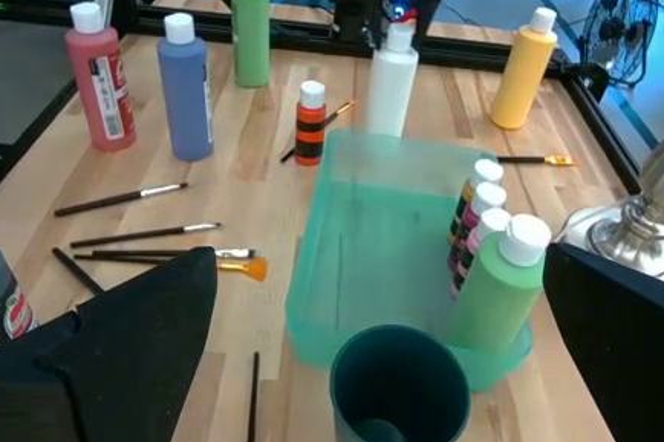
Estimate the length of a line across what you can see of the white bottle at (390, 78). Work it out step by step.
Physical size ~ 4.6 cm
Opposite edges: (371, 75), (412, 82)
Size in the image = sqrt((412 - 371)**2 + (82 - 75)**2) = 42 px
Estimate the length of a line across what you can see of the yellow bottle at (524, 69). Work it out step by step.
Physical size ~ 16.3 cm
Opposite edges: (502, 125), (548, 9)
Size in the image = sqrt((548 - 502)**2 + (125 - 9)**2) = 125 px
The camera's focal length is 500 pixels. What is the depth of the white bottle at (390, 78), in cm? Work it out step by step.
Depth = focal length * physical size / size in the image = 500 * 4.6 / 42 = 54.8 cm
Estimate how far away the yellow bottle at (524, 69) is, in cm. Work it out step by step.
Depth = focal length * physical size / size in the image = 500 * 16.3 / 125 = 65.2 cm
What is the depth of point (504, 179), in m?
0.616
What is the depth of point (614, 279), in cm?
8.4
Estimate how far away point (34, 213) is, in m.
0.492
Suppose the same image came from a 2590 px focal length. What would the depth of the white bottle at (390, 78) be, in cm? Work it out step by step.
Depth = focal length * physical size / size in the image = 2590 * 4.6 / 42 = 283.7 cm
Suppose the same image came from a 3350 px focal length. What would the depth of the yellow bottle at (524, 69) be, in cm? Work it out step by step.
Depth = focal length * physical size / size in the image = 3350 * 16.3 / 125 = 436.8 cm
